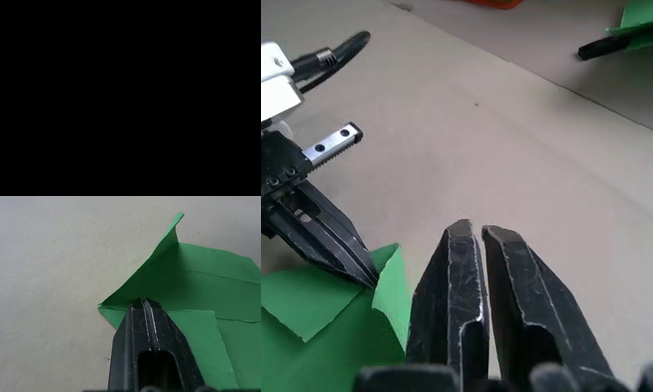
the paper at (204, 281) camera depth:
0.121 metres
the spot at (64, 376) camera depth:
0.074 metres
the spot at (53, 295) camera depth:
0.093 metres
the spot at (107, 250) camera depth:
0.119 metres
